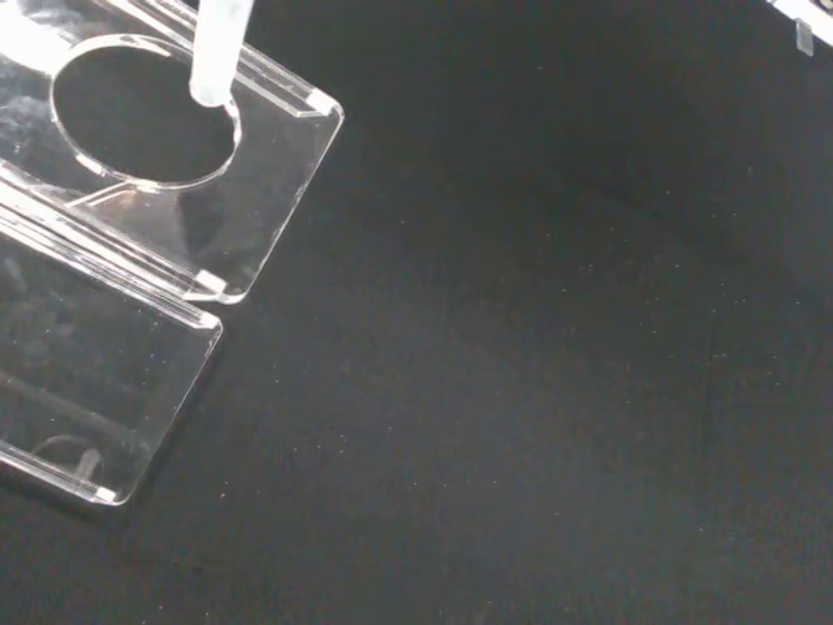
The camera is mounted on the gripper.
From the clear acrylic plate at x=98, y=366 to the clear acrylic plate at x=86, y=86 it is 171 mm.
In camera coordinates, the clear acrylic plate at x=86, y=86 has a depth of 205 mm.
